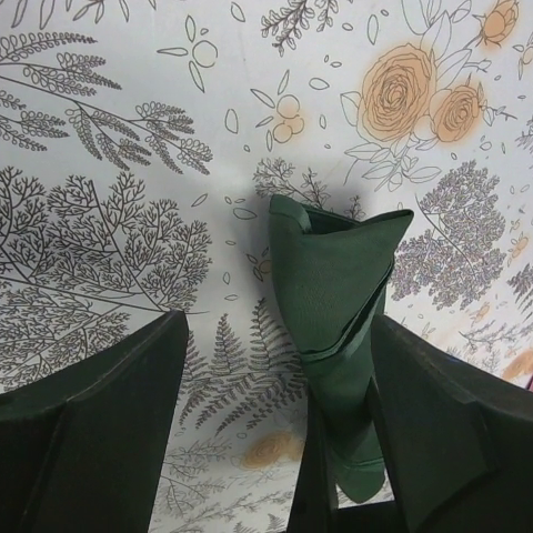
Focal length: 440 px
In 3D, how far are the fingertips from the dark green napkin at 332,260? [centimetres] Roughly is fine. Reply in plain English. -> Straight-line range from the fingertips to the dark green napkin at 332,260: 5 cm.
